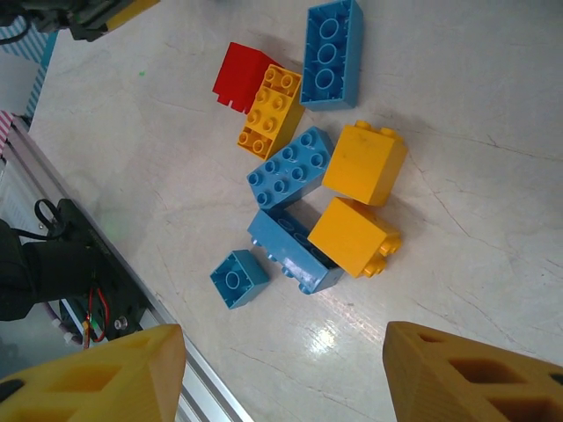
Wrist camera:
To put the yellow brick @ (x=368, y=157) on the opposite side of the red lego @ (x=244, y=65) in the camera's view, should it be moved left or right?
left

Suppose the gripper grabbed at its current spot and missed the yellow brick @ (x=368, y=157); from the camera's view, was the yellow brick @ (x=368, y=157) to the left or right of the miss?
right

